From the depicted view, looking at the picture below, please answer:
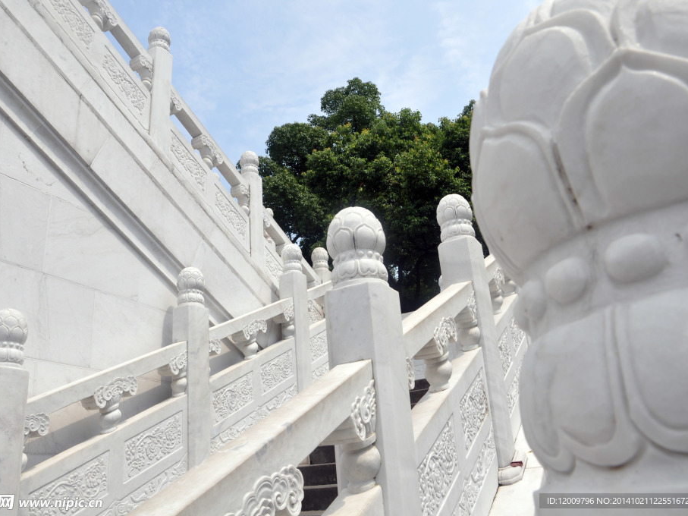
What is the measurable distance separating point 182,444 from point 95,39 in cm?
457

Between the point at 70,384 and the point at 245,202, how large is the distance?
435 centimetres

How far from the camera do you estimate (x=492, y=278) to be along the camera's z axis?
15.8 feet

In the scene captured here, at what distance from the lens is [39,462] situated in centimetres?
427

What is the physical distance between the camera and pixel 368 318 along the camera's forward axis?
8.83ft

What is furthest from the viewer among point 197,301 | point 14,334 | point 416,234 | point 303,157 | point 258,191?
point 303,157

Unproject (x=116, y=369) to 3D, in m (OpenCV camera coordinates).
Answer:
(-1.79, 0.88, 4.35)

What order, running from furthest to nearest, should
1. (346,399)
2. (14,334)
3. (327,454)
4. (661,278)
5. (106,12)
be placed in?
1. (106,12)
2. (327,454)
3. (14,334)
4. (346,399)
5. (661,278)

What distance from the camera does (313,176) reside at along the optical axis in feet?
65.3

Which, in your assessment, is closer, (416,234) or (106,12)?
(106,12)

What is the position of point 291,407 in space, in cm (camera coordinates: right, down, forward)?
(-21, 61, 225)

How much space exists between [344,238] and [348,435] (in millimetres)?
955

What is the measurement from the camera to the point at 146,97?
264 inches

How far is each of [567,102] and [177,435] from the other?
4481 millimetres

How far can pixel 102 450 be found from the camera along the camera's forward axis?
13.2ft

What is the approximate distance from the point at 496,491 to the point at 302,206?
1585cm

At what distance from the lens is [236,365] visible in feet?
18.3

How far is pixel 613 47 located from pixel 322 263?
29.5 ft

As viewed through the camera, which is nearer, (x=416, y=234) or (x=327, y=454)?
(x=327, y=454)

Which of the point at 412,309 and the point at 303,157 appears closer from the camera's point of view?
the point at 412,309

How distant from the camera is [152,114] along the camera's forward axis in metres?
6.66

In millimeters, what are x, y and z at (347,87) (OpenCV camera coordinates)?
(168, -7816, 25574)

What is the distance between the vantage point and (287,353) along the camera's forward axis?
633 centimetres
